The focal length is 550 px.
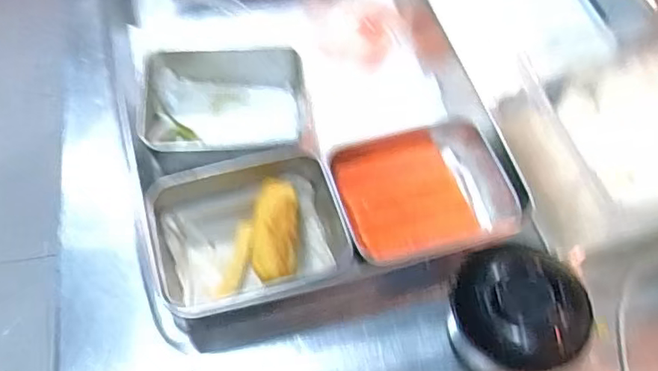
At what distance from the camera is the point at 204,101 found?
51.3cm

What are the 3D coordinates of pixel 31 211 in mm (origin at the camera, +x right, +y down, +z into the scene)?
(-818, 71, 1521)

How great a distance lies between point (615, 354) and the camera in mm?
422

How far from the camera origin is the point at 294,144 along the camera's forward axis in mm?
438

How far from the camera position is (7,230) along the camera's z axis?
4.845 ft

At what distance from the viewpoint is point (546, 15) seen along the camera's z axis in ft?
2.14

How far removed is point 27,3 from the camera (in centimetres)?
165.8

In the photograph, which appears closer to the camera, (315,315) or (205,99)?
(315,315)

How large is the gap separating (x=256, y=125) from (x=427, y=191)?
0.585 feet

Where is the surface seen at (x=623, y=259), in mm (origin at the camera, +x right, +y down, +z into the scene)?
(245, 62, 460)

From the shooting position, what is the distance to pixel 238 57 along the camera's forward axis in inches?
19.36

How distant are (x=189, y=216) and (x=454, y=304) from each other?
0.21m

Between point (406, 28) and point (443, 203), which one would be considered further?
point (406, 28)

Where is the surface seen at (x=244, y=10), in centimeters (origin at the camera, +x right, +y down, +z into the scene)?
(-8.6, -17.8, 56.2)

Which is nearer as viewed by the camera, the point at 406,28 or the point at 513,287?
the point at 513,287

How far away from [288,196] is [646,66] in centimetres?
32.7

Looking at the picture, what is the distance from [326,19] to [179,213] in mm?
231

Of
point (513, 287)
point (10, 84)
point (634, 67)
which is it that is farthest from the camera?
point (10, 84)

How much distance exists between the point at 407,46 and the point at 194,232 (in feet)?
0.83

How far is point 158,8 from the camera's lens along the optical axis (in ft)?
1.84

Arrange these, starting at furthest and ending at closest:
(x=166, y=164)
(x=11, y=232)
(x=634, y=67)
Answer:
(x=11, y=232)
(x=634, y=67)
(x=166, y=164)

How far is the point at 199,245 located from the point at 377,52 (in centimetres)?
24.3

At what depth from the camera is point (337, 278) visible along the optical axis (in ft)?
1.29
